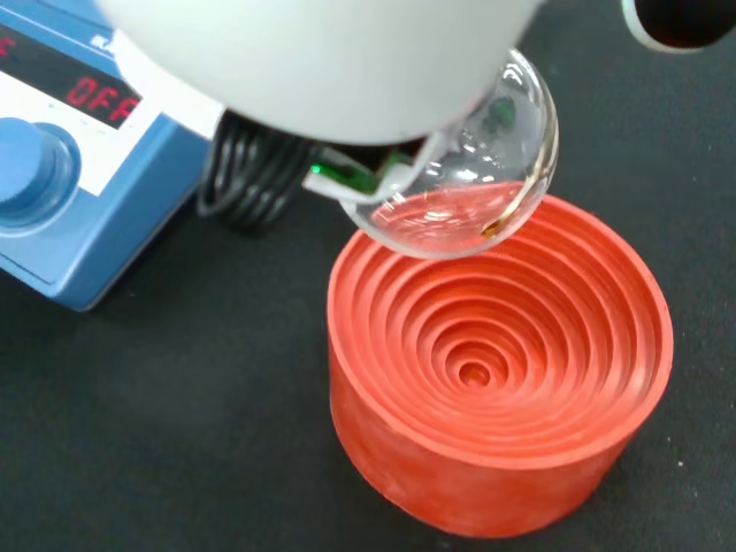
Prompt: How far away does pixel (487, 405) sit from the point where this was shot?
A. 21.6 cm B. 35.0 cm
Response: A

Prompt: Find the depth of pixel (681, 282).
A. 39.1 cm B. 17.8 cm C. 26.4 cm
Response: C

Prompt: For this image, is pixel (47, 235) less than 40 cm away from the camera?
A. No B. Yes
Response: B

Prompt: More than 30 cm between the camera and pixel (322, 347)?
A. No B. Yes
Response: A

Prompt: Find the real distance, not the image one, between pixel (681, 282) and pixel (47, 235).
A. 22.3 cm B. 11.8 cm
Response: A

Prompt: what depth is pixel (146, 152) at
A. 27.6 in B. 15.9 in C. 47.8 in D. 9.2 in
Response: D

